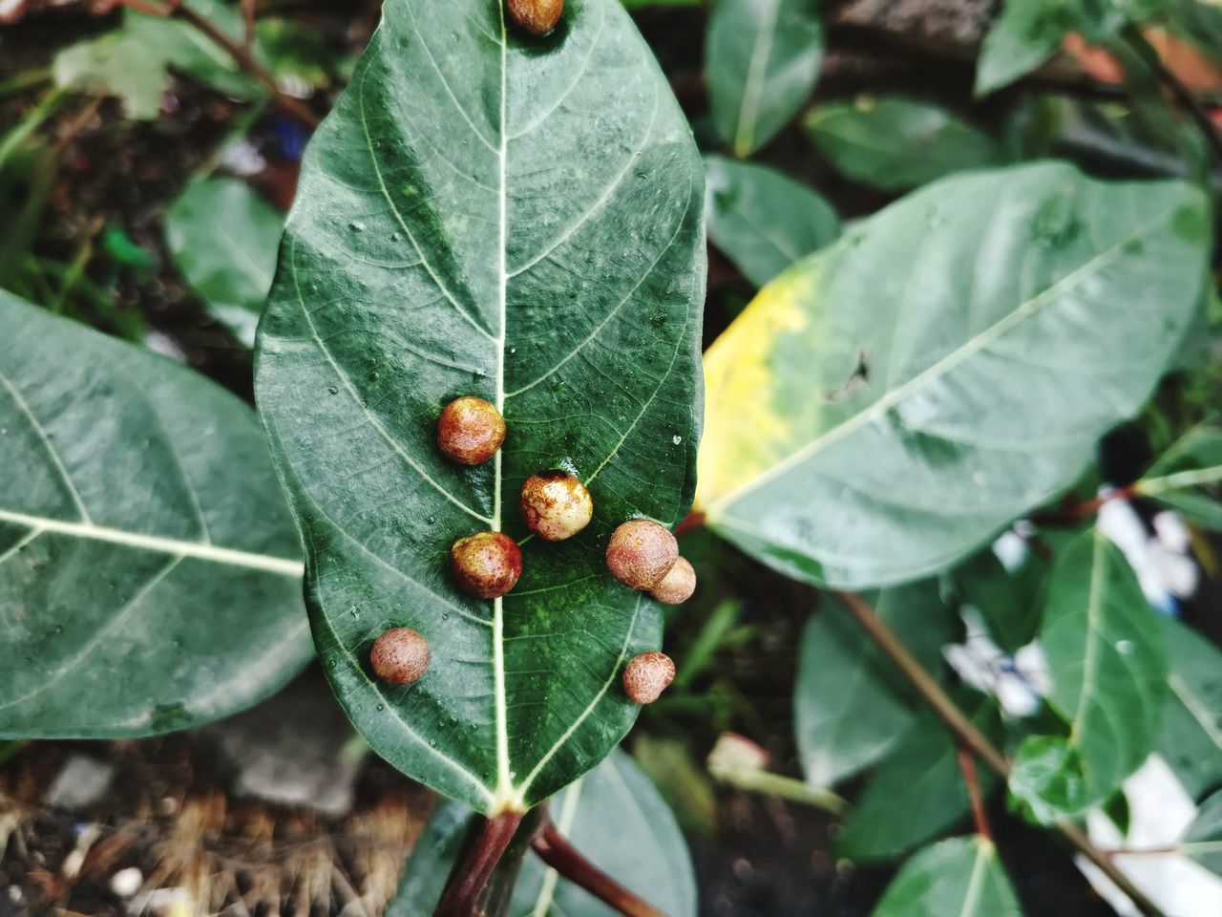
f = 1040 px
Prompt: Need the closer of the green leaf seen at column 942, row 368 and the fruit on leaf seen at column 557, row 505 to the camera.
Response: the fruit on leaf

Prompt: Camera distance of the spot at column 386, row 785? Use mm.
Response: 239 millimetres

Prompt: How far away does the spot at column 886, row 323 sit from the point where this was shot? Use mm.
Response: 166 millimetres

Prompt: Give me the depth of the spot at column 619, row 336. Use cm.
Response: 12.2 centimetres

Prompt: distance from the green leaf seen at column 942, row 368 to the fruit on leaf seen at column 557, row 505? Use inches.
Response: 3.1 inches

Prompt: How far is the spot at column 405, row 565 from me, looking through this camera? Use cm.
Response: 12.3 centimetres

